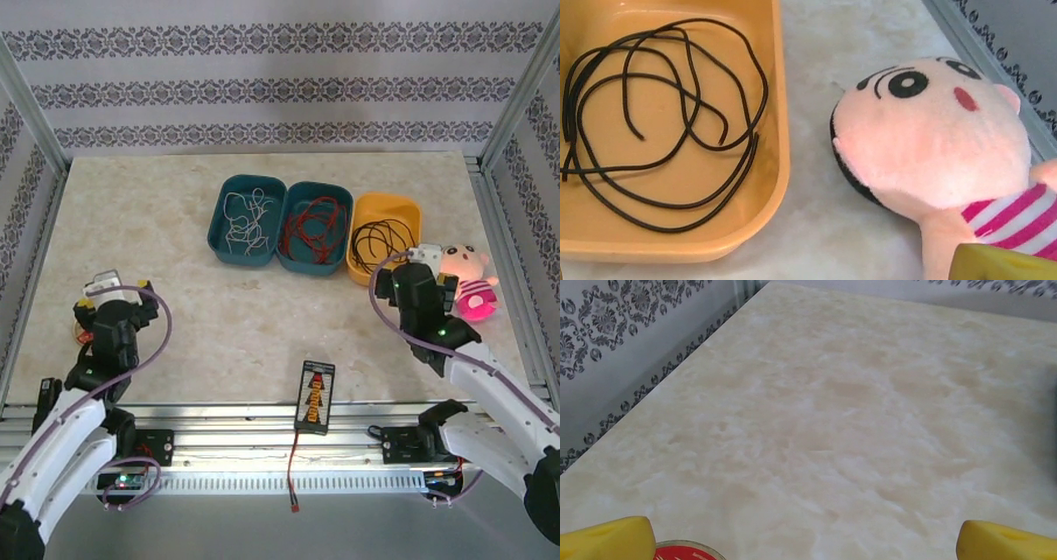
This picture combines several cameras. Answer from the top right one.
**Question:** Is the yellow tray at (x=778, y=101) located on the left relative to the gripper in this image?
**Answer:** No.

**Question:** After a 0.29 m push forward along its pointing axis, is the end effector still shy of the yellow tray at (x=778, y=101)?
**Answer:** No.

